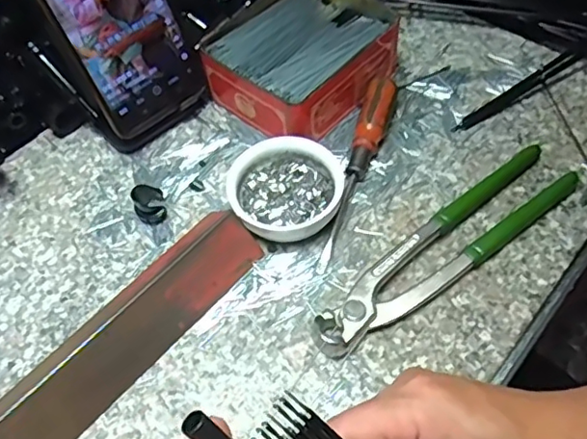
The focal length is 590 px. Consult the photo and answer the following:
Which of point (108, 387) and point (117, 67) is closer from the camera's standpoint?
point (108, 387)

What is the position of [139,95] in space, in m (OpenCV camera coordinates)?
(-0.106, -0.085, 0.405)

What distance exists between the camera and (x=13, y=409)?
29.7 centimetres

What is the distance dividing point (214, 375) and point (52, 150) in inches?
8.69

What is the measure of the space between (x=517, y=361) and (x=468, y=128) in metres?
0.174

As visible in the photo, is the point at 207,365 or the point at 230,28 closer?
the point at 207,365

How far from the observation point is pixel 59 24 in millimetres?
361

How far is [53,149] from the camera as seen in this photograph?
1.428ft

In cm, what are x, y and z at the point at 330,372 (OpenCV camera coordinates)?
(2.0, 8.5, 32.4)

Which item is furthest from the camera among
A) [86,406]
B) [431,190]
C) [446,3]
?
[446,3]

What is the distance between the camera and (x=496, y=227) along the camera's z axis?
36.2cm

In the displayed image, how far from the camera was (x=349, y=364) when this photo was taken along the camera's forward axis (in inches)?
12.83

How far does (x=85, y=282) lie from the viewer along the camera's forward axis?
1.202ft

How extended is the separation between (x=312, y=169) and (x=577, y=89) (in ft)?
0.709

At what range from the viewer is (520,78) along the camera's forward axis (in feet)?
1.468

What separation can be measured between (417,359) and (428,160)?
0.146 m

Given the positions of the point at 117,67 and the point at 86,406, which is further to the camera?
the point at 117,67

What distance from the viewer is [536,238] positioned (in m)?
0.366

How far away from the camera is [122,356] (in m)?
0.325

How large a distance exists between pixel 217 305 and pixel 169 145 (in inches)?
5.48

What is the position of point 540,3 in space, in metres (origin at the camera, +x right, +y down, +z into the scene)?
(0.194, -0.170, 0.462)

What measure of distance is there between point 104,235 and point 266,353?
139mm

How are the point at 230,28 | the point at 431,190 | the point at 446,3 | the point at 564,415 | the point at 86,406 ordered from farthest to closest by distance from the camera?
the point at 446,3, the point at 230,28, the point at 431,190, the point at 86,406, the point at 564,415
